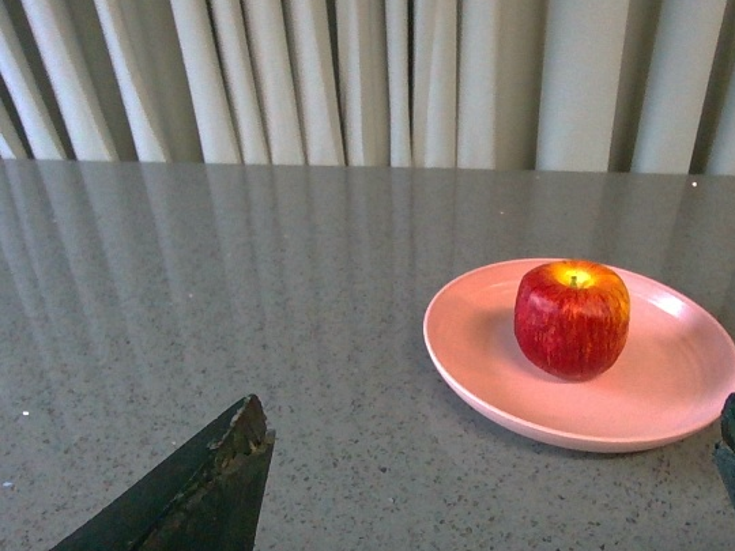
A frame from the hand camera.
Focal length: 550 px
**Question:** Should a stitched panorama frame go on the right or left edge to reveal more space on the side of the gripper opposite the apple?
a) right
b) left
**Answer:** b)

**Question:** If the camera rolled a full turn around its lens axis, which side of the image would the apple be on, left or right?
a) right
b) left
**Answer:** a)

